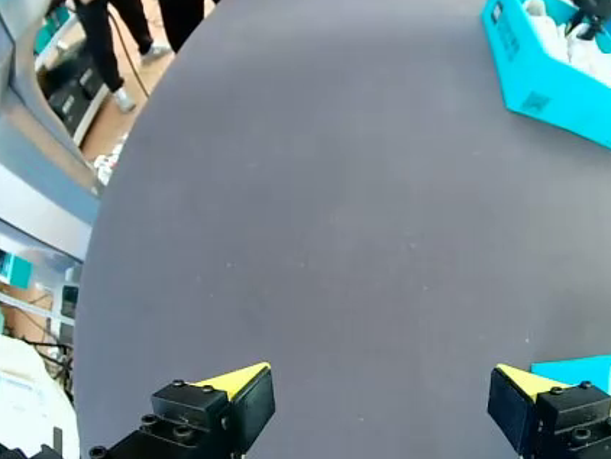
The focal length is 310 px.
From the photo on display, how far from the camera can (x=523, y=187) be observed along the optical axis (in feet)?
1.161

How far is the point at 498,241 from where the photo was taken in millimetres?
331

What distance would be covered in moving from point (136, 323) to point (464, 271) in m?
0.423

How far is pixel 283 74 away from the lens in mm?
465

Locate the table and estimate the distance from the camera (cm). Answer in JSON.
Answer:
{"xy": [377, 194], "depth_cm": 37.0}

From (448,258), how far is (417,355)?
0.397 feet

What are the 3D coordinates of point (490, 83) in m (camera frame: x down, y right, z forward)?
(-0.278, 0.310, 0.432)

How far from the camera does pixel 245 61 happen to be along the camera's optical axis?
49.1 centimetres

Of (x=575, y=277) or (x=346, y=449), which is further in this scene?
(x=575, y=277)

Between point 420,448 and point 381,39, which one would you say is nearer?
point 420,448

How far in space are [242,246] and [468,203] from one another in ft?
0.952

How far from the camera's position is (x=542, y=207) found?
340mm

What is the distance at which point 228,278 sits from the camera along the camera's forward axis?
35.3cm

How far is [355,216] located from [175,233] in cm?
23.6

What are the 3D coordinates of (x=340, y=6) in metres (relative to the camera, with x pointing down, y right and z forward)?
(-0.495, 0.041, 0.544)

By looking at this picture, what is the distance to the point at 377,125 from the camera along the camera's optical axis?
40.8cm

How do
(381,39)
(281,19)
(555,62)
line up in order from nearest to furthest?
(555,62) < (381,39) < (281,19)

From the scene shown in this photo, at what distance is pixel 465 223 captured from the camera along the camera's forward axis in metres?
0.344
